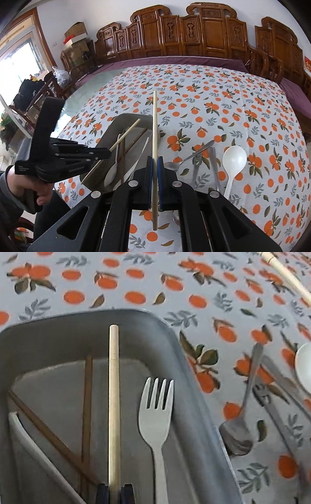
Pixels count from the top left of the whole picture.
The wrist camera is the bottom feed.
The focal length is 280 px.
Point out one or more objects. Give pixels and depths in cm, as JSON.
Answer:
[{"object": "grey divided tray", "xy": [201, 404], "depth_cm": 17.2}]

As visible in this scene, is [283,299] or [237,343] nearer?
[237,343]

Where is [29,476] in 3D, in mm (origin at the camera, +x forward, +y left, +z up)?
(162, 81, -63)

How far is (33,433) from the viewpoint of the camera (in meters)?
0.18

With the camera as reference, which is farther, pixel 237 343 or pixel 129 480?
pixel 237 343

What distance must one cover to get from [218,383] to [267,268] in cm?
28.7

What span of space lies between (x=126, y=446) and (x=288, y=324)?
0.27 metres

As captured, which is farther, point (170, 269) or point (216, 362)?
point (170, 269)

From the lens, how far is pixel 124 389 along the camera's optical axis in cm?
21.7

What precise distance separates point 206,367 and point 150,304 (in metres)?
0.09

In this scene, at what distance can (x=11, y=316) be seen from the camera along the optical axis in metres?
0.24

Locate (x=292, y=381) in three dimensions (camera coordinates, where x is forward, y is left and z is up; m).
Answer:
(0.278, -0.146, 0.001)

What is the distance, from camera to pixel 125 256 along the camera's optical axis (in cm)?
32.9

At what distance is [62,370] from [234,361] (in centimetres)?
15.9

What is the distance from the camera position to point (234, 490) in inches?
5.61

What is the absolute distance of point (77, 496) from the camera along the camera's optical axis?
0.537 feet

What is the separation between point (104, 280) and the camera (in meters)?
0.29

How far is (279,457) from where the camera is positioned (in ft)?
0.73
